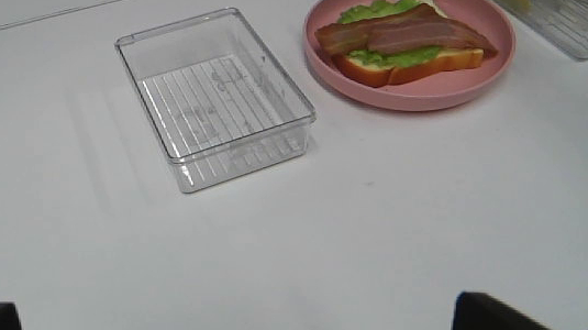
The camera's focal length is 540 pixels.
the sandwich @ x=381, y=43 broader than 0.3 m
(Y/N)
N
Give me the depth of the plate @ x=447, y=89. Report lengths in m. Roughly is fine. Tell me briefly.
About 0.54 m.
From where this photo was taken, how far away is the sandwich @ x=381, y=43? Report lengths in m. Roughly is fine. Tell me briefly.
0.54 m, roughly.
